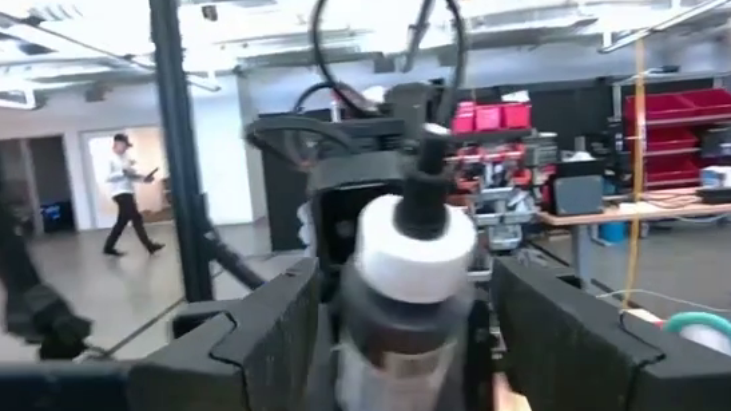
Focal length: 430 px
camera-to-surface at <373, 319> distance	0.1 m
larger camera distance the surface at <683, 202> or the surface at <28, 342>	The surface at <683, 202>
distance camera to the surface at <293, 7>	4.4 m
the surface at <428, 370> or the surface at <58, 201> in front	The surface at <428, 370>
Euclidean the surface at <512, 190>–the surface at <428, 370>	2.2 m
